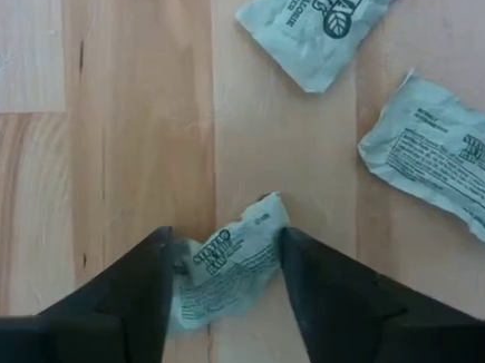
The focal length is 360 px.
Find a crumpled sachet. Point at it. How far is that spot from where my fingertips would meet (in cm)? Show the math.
Where the fingertips would meet: pixel (229, 243), depth ≈ 11.0 cm
Crumpled sachet: pixel (222, 267), depth ≈ 10.5 cm
Ahead = object depth - fingertip depth = 10.5 - 11.0 = -0.5 cm
Right of the fingertips ≈ -0.2 cm
Down from the fingertips ≈ 0.6 cm
Distance = √(ahead² + right² + down²) = √((-0.5)² + (-0.2)² + 0.6²) = 0.8 cm
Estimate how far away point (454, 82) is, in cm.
11.0
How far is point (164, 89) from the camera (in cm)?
10.6
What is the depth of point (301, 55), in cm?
10.5
